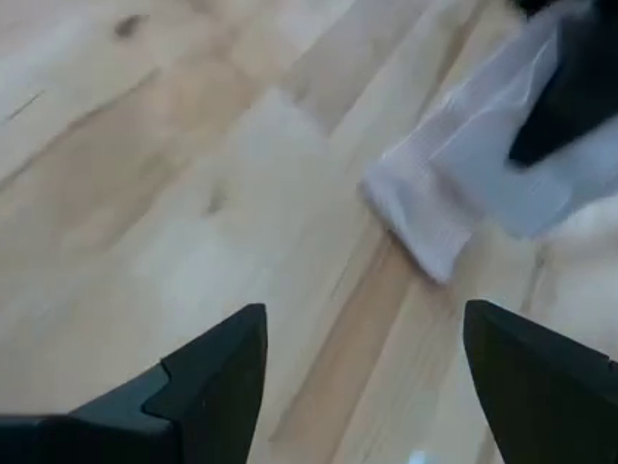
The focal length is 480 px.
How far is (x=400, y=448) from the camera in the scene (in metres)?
0.227

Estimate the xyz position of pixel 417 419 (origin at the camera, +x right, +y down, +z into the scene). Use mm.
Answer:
(55, 94, 237)

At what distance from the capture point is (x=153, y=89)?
0.761ft

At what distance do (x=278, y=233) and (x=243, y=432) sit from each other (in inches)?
6.20

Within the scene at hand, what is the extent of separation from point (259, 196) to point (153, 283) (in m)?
0.069

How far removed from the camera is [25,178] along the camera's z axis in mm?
188

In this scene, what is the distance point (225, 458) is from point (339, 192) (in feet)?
0.669

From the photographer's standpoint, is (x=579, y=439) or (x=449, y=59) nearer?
(x=579, y=439)

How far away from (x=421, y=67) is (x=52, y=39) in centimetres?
24.3

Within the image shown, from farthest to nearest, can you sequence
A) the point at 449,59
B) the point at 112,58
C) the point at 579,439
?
1. the point at 449,59
2. the point at 112,58
3. the point at 579,439

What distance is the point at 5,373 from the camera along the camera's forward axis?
162 millimetres

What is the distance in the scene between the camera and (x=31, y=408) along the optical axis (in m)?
0.162

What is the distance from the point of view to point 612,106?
0.226 m

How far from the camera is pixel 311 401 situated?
0.213m

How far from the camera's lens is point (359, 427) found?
220 millimetres

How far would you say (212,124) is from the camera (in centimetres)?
24.1

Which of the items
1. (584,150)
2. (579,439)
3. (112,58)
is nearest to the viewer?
(579,439)

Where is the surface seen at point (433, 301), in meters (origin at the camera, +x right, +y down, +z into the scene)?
(0.072, 0.040, 0.272)

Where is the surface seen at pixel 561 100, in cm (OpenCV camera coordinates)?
(12.6, -6.5, 23.5)

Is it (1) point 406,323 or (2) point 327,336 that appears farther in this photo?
(1) point 406,323

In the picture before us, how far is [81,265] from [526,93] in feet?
0.762

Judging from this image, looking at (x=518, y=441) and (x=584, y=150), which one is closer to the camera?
(x=518, y=441)
